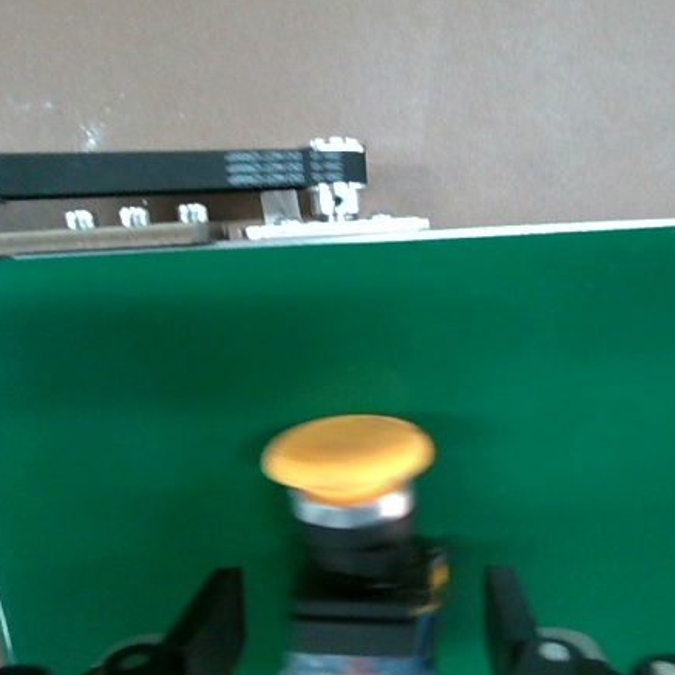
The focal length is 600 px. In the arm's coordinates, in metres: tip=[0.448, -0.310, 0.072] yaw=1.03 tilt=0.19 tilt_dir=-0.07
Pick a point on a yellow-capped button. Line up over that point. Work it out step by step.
Yellow-capped button: pixel (349, 461)
Going straight down, the gripper lands at: (364, 594)
Offset right in the image: about -0.002 m
Offset up in the image: about 0.042 m
Image right, in the arm's axes = (cos(yaw), sin(yaw)) = (cos(1.03), sin(1.03)) = (0.515, 0.857)
Image up, in the arm's axes = (-sin(yaw), cos(yaw)) = (-0.857, 0.515)
Move = offset right * image right + offset up * image up = -0.002 * (0.515, 0.857) + 0.042 * (-0.857, 0.515) = (-0.037, 0.020) m
New position = tip + move = (0.448, -0.310) + (-0.037, 0.020) = (0.411, -0.290) m
Length of the move = sqrt((-0.037)^2 + 0.020^2) = 0.042 m
Lined up before moving (within 0.02 m)? 0.042 >= 0.02, so no
